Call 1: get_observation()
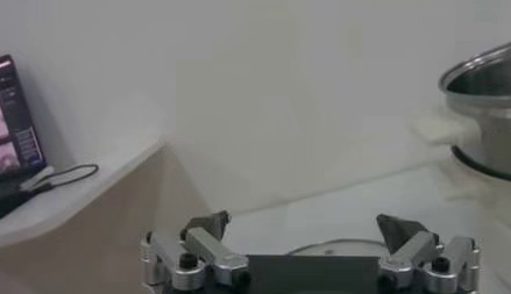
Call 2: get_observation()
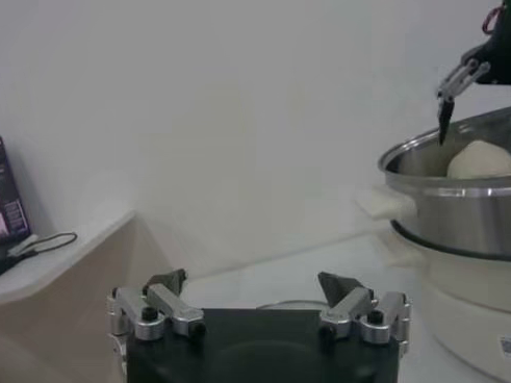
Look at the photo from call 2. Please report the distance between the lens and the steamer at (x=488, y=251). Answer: The depth is 29.6cm.
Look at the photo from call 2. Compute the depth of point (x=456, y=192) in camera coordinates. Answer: Point (x=456, y=192) sits about 29.8cm away.
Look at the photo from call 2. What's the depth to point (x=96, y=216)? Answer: About 79.7cm from the camera.
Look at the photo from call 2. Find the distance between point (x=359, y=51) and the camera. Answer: Estimated at 66.9cm.
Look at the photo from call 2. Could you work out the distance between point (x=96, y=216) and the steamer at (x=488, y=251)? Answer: I get 76.4cm.
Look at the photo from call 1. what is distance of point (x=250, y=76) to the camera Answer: About 73.7cm.
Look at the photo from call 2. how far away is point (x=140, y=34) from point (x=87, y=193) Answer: roughly 37.7cm
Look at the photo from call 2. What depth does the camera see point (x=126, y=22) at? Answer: 69.3cm.
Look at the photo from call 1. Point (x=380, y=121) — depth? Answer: About 71.0cm from the camera.
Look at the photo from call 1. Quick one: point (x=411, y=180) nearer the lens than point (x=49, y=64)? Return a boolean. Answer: True
